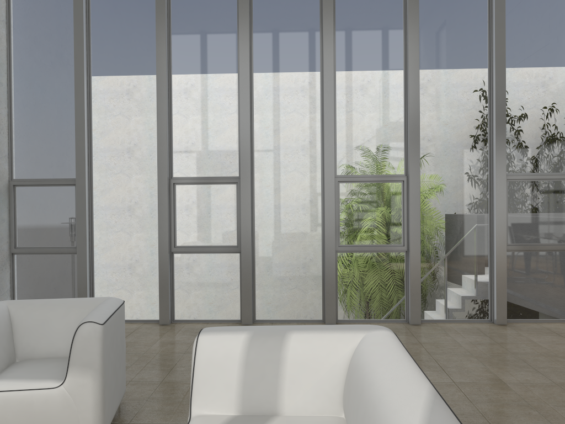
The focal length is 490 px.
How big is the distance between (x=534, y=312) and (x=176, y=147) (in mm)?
4349

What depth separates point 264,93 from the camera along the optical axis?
5430 mm

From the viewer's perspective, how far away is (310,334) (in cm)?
226

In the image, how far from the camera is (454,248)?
5.37 meters

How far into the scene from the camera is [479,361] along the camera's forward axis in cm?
401

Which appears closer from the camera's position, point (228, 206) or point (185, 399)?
point (185, 399)

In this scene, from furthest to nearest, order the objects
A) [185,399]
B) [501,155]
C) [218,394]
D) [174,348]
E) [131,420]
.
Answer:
[501,155], [174,348], [185,399], [131,420], [218,394]

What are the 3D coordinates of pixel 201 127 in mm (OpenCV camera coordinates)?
(-902, -939, 5460)

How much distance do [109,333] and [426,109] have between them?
4090 mm

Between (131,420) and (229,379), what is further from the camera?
(131,420)

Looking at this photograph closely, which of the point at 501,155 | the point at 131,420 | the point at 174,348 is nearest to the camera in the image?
the point at 131,420

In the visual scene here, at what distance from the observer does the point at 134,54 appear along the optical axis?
5480 millimetres

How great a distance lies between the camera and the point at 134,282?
5510 mm

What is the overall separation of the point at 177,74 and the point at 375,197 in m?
2.59

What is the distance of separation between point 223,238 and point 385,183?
6.22 feet

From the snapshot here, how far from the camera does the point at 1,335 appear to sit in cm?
283

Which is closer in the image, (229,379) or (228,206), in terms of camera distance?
(229,379)

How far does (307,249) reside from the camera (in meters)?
5.43

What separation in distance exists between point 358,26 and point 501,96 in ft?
5.62

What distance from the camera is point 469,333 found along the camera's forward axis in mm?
4915

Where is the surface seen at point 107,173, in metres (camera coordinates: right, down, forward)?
(-1.97, -0.44, 5.51)

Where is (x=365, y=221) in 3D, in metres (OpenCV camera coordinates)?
(0.92, 0.10, 5.40)

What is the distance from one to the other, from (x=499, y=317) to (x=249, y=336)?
12.8 ft
